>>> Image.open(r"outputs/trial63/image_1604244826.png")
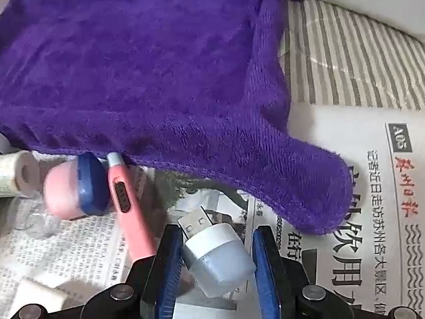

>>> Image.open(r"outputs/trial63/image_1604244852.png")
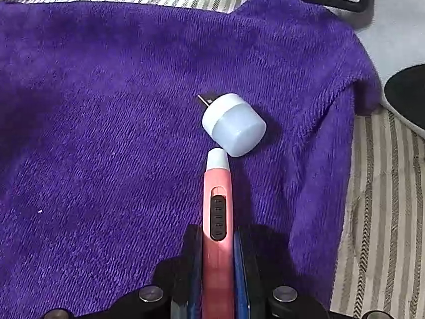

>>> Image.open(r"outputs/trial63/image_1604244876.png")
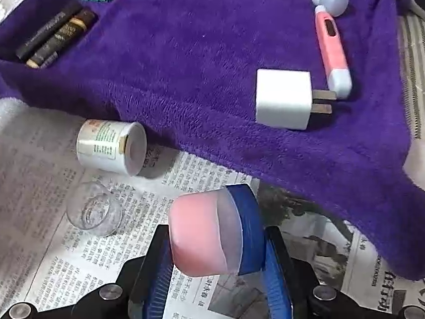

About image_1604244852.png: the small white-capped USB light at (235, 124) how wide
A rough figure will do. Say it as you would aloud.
Two centimetres
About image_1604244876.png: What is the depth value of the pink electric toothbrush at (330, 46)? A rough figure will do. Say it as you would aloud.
Eighteen centimetres
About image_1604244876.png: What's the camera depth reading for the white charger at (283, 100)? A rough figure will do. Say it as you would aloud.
Fifteen centimetres
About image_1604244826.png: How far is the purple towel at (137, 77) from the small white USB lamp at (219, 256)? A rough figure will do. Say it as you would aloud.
Sixteen centimetres
